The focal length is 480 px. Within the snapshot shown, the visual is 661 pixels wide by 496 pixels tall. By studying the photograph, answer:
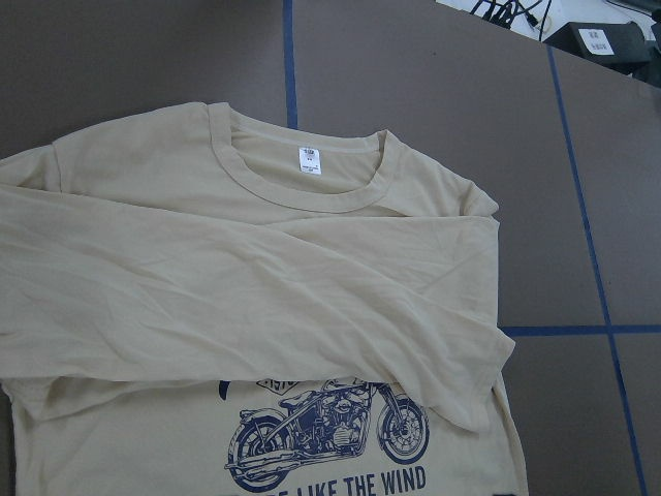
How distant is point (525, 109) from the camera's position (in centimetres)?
61.1

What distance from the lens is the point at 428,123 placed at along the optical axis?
1.710 feet

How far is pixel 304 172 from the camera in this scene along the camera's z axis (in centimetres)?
42.8

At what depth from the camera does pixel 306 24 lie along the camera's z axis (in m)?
0.48

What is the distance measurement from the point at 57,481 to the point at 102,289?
118mm

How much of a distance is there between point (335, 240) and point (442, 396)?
0.17 m

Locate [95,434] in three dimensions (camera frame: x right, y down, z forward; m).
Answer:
(-0.148, 0.115, 0.300)

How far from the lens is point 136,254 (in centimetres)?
34.1

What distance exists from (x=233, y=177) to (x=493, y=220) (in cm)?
27.9

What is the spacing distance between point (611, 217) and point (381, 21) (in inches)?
15.49

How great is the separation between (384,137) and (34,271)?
32.6 centimetres

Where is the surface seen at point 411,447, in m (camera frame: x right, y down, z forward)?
(0.067, 0.165, 0.402)

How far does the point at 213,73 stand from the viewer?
1.359 feet

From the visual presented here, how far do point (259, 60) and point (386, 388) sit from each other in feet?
1.03

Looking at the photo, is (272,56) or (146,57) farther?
(272,56)

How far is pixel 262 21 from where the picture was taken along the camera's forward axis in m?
0.46

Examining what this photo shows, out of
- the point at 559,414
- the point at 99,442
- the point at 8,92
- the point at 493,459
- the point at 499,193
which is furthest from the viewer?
the point at 499,193

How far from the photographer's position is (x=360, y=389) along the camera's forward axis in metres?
0.40

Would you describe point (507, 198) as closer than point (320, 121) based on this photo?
No

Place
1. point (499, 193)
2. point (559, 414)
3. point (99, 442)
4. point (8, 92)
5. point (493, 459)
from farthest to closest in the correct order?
point (499, 193) > point (559, 414) > point (493, 459) > point (8, 92) > point (99, 442)

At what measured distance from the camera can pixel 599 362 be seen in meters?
0.54

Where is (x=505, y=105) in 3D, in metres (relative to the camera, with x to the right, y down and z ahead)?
(0.216, -0.179, 0.594)

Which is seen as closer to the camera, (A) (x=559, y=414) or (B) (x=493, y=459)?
(B) (x=493, y=459)
